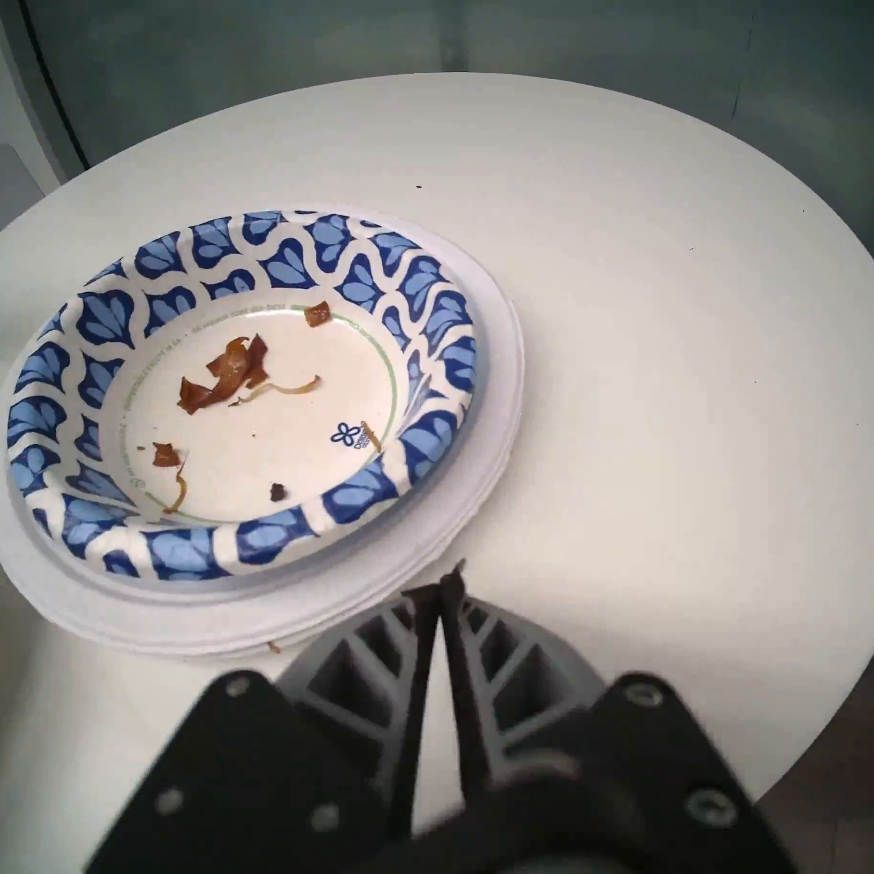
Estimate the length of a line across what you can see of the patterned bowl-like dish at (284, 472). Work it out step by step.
Real size ≈ 17.5 cm
Edges: (29, 507), (448, 278)
Apparent size = √((448 - 29)² + (507 - 278)²) = 477 px
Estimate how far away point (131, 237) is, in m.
0.38
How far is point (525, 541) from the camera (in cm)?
18.5
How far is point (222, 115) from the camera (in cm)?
58.2
